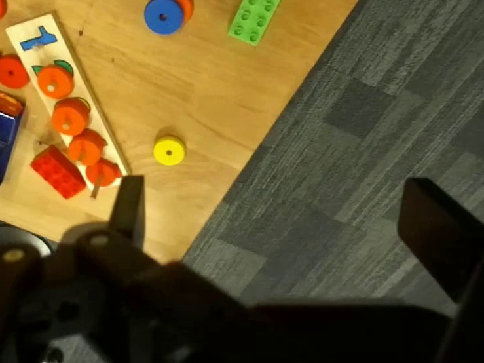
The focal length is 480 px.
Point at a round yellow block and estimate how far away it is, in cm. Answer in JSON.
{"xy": [169, 147], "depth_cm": 54.9}
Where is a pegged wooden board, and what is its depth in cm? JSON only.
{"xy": [41, 47], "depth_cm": 49.2}
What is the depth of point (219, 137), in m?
0.552
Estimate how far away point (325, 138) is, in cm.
154.0
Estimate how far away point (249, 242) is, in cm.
182.4
